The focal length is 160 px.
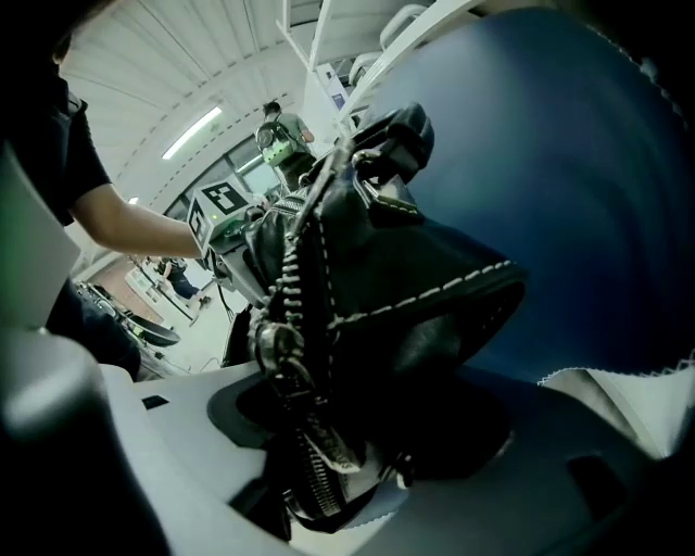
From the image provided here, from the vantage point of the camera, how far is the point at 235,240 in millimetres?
196

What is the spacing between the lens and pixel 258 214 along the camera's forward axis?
8.90 inches

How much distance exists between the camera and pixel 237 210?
0.656 feet

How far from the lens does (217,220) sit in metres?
0.17

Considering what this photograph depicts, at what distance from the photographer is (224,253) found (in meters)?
0.18
